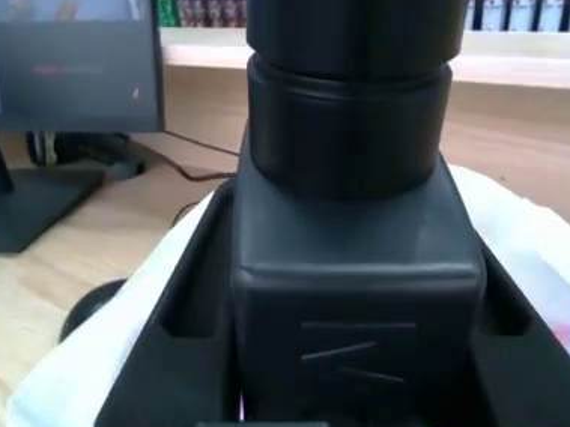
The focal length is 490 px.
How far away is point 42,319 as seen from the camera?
1.292 feet

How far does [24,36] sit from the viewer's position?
0.47m

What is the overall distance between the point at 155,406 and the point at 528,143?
461mm

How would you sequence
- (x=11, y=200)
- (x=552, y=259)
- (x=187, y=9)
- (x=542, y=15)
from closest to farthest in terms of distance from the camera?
(x=552, y=259), (x=11, y=200), (x=542, y=15), (x=187, y=9)

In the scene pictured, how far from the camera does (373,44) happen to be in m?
0.06

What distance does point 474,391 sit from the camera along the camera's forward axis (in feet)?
0.24

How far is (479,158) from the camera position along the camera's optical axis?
0.48m

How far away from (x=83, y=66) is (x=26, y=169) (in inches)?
9.60

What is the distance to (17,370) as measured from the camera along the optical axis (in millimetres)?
344

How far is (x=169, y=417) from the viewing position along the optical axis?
6.6cm

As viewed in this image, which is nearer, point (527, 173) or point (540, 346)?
point (540, 346)

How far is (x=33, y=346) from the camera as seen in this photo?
0.36 m

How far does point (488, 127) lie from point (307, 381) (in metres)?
0.44

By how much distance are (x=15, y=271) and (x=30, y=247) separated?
42 millimetres

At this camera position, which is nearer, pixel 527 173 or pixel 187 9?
pixel 527 173

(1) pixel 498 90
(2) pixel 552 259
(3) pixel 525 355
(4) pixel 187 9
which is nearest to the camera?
(3) pixel 525 355

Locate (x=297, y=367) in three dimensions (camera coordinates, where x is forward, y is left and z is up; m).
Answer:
(0.075, -0.002, -0.023)

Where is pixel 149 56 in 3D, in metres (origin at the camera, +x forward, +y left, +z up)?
(0.451, 0.124, 0.145)

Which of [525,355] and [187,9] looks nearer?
[525,355]

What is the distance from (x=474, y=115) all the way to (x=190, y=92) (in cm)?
32.9

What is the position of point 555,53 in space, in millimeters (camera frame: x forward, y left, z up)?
(356, -200, 119)

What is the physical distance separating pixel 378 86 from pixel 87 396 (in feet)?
0.45

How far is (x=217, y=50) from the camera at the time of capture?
45.6cm
